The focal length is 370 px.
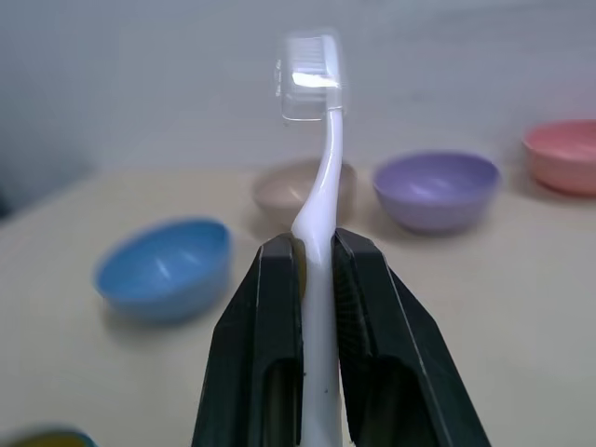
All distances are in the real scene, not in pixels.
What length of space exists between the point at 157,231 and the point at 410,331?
1.297 feet

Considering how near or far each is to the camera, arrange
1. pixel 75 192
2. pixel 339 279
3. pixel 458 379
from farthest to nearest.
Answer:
pixel 75 192 → pixel 339 279 → pixel 458 379

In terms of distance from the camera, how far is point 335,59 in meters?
0.141

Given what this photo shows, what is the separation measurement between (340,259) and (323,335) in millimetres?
17

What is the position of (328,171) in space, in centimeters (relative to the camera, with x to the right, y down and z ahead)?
(1.1, -1.6, 11.4)

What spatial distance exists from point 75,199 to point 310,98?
0.808 m

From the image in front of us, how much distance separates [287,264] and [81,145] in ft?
3.014

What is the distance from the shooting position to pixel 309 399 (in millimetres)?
73

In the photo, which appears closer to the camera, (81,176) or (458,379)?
(458,379)

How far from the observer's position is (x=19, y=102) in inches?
32.55

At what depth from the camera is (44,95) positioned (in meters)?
0.799

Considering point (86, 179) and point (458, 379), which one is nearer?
point (458, 379)

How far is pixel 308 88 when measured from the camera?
0.133 metres

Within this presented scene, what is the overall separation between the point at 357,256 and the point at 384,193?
34.7cm

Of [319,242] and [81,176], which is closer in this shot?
[319,242]

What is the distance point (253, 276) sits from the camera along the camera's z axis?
0.072 meters

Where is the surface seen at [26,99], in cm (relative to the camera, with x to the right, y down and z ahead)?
(-59.8, -27.7, 81.6)

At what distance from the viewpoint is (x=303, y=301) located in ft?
0.272

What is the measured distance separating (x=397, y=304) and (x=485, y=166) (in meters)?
0.435

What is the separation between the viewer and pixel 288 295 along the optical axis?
6.4 centimetres

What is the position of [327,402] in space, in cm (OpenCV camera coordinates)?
(0.7, 3.6, 7.3)

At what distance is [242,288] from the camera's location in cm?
7.2

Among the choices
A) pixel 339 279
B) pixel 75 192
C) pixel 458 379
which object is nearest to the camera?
pixel 458 379
